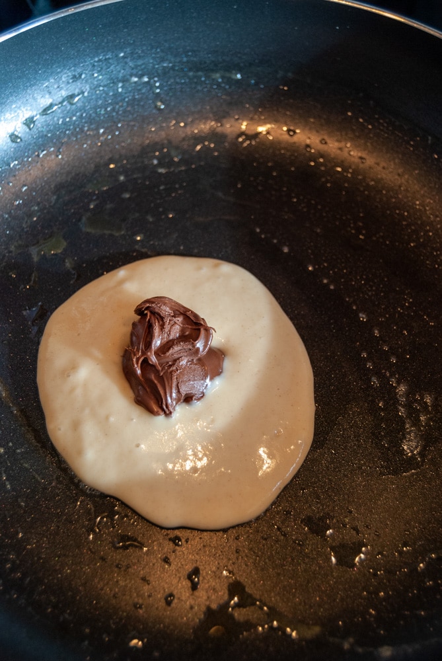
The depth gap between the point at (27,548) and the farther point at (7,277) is 5 centimetres.
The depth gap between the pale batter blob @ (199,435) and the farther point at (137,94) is 7 centimetres.
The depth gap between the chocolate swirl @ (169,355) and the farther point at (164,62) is 7 centimetres.
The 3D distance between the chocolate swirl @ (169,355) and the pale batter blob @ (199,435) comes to 3 centimetres.
